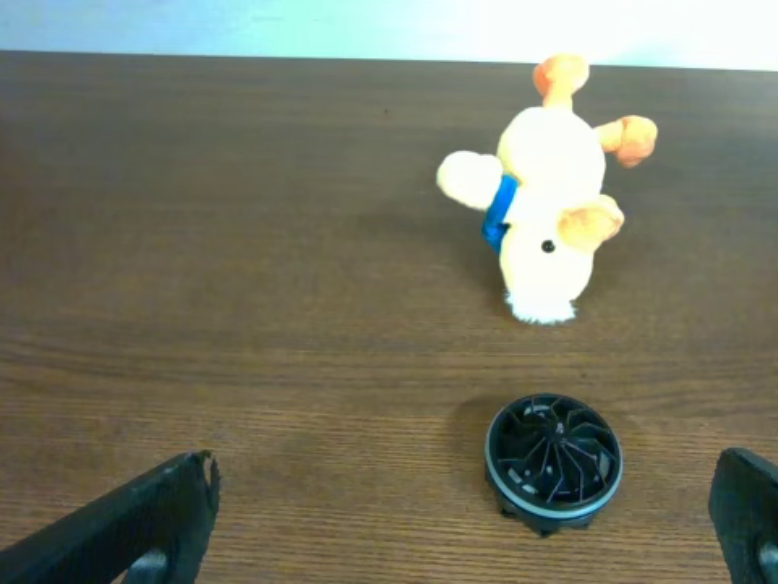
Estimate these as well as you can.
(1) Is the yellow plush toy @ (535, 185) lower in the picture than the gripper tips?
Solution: No
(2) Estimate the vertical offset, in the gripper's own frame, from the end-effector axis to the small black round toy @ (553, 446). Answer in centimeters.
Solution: 6.6 centimeters down
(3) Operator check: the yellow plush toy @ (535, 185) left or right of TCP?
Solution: Right
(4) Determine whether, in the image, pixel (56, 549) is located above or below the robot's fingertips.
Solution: Below
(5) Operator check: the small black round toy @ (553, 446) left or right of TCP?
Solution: Right
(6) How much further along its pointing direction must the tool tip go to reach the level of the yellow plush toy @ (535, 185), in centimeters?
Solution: 20.1 centimeters
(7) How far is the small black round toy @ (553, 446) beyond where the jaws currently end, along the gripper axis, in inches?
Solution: 3.2 inches
